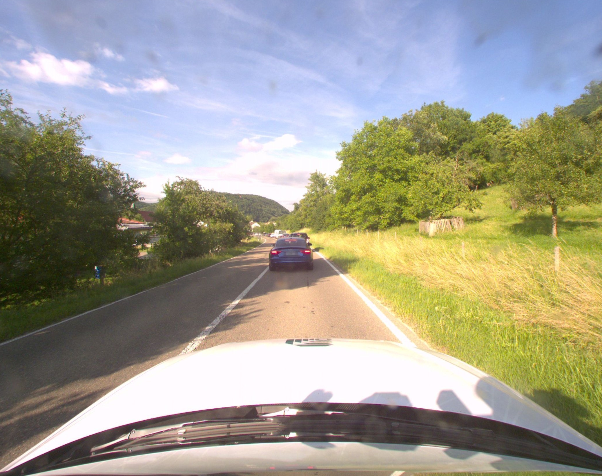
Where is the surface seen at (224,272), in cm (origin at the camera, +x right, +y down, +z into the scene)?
(-306, 134, 1132)

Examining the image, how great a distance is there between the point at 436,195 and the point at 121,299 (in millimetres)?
18347

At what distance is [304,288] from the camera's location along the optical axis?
774cm

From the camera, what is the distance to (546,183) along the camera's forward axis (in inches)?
421

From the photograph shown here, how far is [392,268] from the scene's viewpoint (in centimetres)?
988

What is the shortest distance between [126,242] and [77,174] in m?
2.41

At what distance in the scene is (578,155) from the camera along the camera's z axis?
1143cm

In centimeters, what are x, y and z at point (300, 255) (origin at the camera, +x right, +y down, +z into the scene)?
(-2, 67, 1088)

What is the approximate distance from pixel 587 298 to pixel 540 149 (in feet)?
34.3

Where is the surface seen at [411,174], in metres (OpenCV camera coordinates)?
(10.80, -6.14, 27.16)

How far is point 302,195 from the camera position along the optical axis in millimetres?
60836

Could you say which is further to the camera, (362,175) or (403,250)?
(362,175)

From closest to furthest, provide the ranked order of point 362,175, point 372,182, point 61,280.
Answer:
point 61,280 → point 372,182 → point 362,175

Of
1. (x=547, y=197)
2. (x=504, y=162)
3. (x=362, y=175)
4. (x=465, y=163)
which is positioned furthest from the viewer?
(x=504, y=162)

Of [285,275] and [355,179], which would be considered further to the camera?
[355,179]

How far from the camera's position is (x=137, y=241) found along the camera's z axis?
1028 centimetres

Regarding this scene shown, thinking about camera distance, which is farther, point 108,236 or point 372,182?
point 372,182

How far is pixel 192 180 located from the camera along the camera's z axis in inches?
1243

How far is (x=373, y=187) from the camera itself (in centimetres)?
2689

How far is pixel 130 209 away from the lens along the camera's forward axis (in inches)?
443

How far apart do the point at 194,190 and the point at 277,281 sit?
23.3m

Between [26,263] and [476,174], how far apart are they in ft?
145

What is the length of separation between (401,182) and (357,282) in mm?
23286
